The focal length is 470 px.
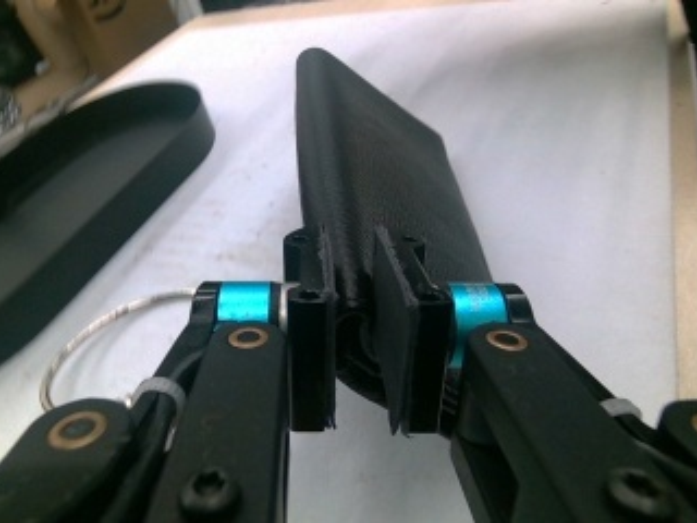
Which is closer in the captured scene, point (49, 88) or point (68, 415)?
point (68, 415)

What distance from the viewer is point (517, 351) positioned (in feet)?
0.238

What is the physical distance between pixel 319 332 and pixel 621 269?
0.561 feet

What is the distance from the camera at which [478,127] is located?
300mm

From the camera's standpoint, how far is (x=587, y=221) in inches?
8.95

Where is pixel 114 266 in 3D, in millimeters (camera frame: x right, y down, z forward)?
(-139, 3, 267)

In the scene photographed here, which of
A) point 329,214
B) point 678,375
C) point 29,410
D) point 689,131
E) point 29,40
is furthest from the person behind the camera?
point 29,40

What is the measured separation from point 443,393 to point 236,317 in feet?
0.128

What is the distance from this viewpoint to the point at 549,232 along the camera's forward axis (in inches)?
8.90

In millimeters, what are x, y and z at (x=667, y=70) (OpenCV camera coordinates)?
(195, -117, 305)

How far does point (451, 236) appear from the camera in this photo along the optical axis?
0.595ft

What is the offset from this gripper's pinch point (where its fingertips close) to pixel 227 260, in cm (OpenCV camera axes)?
(-6.7, -0.7, 14.0)

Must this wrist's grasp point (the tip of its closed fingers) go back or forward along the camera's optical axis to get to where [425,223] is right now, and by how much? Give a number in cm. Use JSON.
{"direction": "forward", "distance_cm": 5.9}

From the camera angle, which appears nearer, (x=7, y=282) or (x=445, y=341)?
(x=445, y=341)

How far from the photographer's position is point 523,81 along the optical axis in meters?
0.329

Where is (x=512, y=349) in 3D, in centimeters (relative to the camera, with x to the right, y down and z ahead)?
(2.4, 1.3, 7.3)

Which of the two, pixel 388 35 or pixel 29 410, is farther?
pixel 388 35

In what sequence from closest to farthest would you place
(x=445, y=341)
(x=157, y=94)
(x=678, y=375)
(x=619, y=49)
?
(x=445, y=341) → (x=678, y=375) → (x=619, y=49) → (x=157, y=94)

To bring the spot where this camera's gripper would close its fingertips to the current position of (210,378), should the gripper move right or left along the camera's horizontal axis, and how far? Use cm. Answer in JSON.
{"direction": "left", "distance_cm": 2.0}

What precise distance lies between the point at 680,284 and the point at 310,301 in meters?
0.178

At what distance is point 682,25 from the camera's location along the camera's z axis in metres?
0.341

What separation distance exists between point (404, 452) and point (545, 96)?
0.248 m

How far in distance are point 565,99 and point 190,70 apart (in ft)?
1.200

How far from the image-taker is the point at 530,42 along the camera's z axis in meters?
0.370

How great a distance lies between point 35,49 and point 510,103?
9.240 feet

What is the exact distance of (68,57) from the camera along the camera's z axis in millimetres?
2368

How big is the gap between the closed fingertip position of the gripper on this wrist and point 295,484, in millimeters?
89
